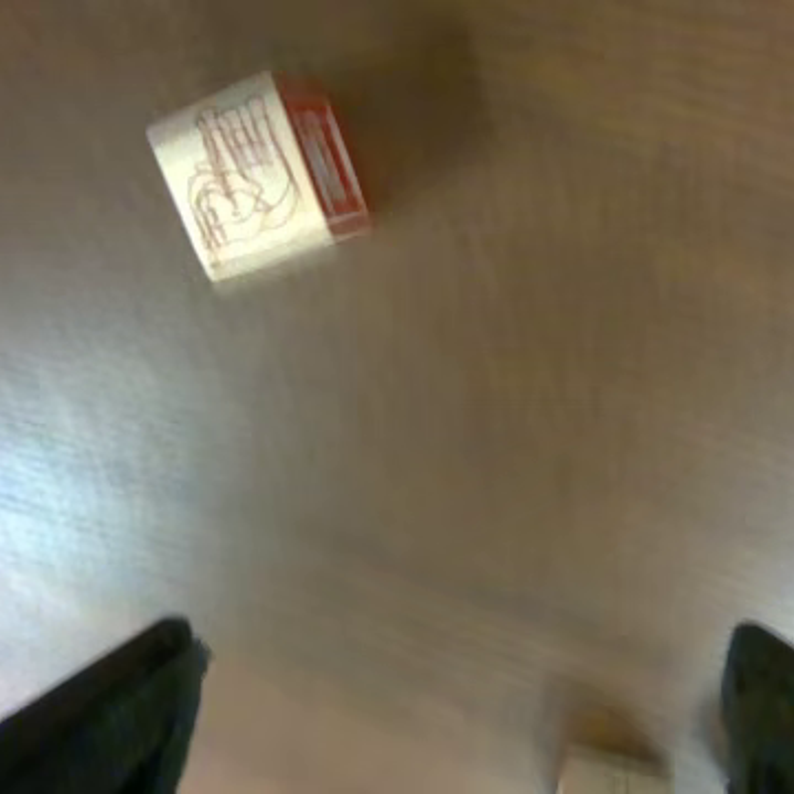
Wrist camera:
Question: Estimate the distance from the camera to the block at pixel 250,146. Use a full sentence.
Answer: The distance from the camera to the block at pixel 250,146 comes out to 14.4 centimetres.

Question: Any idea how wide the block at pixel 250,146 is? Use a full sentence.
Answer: The physical width of the block at pixel 250,146 comes out to 3.8 centimetres.

